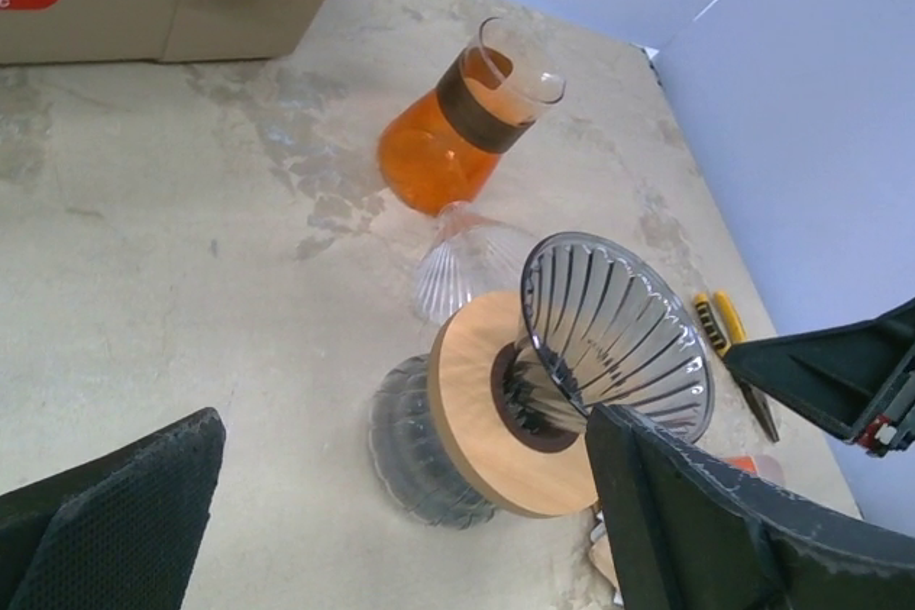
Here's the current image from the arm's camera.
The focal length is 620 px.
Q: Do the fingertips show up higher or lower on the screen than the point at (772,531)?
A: The fingertips are higher in the picture.
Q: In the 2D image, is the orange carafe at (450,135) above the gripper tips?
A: Yes.
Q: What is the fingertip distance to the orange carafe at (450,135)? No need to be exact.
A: Distance is 13 inches.
